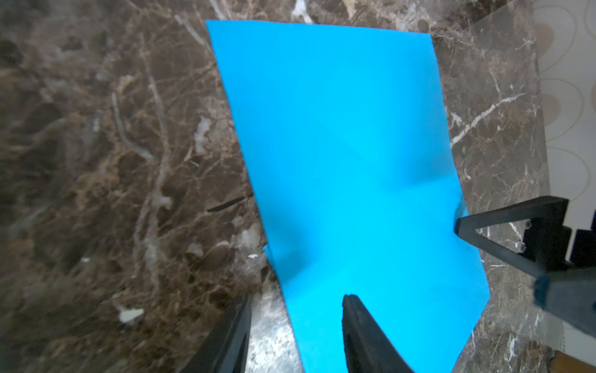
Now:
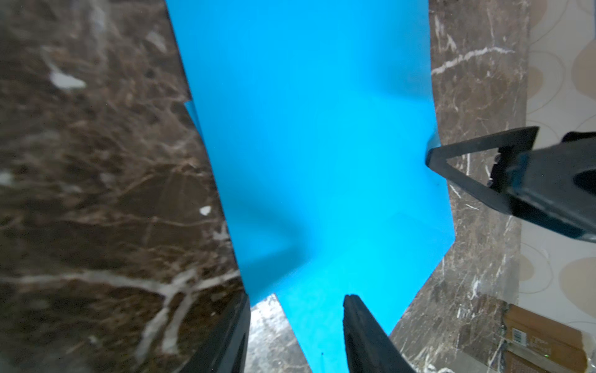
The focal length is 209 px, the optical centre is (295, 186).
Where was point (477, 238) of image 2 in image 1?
[508, 294]
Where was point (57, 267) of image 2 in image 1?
out of view
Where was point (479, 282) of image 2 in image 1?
[515, 339]
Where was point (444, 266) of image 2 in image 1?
[475, 337]
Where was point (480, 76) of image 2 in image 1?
[490, 134]
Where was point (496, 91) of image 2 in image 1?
[510, 140]
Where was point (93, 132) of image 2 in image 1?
[152, 347]
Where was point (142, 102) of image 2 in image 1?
[188, 305]
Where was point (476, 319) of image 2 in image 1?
out of view
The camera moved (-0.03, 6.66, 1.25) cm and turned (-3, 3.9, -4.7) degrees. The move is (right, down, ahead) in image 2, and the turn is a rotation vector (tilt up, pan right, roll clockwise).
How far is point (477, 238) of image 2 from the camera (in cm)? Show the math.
Match in image 1: (508, 294)
Lens distortion: small, but non-square pixels can throw off triangulation
Depth ≈ 25.8 cm
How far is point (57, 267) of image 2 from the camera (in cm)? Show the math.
Match in image 1: out of view, so can't triangulate
Depth ≈ 6.5 cm
